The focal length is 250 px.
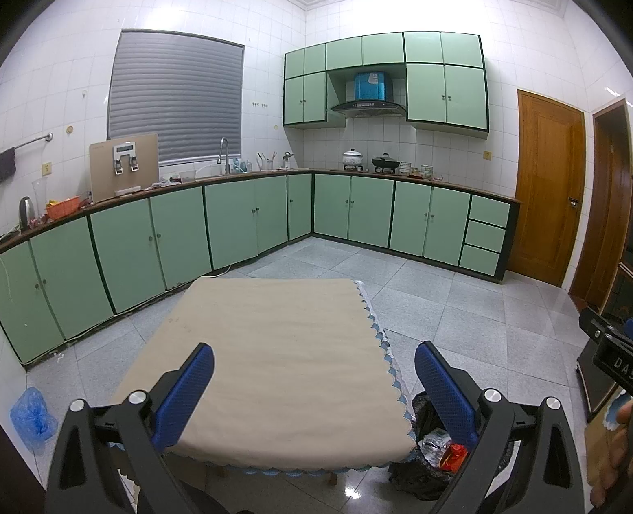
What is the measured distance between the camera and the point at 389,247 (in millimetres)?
2412

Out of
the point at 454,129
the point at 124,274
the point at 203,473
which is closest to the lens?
the point at 203,473

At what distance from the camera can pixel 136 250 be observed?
1.305 m

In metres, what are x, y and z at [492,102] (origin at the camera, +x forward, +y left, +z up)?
(1.705, -1.797, 1.625)

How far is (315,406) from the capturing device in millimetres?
367

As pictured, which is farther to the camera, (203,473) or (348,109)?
(348,109)

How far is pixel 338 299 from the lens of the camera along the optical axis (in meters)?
0.689

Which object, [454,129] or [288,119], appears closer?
[454,129]

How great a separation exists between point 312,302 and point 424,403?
0.443m

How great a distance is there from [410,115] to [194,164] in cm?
204.8

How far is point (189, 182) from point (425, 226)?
6.522 ft

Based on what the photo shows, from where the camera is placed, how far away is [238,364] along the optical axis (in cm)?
45.1

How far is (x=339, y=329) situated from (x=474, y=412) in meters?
0.516

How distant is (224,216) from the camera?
1.843 metres

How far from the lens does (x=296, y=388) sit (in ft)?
1.328

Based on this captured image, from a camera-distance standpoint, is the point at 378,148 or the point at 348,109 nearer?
the point at 348,109

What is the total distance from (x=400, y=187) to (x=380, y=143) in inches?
31.78

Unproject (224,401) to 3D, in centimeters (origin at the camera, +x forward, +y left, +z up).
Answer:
(36.1, 16.1, -25.1)

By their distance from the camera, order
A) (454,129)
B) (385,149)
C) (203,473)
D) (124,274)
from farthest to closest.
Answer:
(385,149) > (454,129) > (124,274) > (203,473)

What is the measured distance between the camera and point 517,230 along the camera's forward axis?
1.981 meters

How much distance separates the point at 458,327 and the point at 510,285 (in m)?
1.079

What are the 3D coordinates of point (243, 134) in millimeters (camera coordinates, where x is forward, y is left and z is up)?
(2358, 768, 1318)

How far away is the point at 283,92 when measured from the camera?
2.613m
